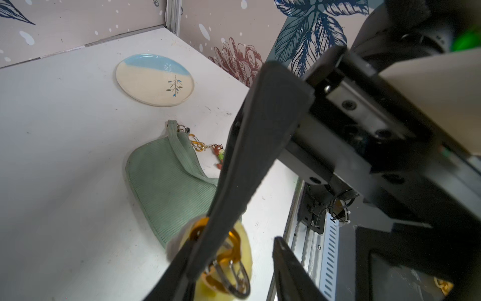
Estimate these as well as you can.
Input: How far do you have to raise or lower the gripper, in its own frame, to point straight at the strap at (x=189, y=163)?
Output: Down: 4.3 inches.
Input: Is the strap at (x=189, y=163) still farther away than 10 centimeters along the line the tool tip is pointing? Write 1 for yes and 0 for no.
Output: 1
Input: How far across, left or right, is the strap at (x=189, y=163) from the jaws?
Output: Left: 4.2 inches.
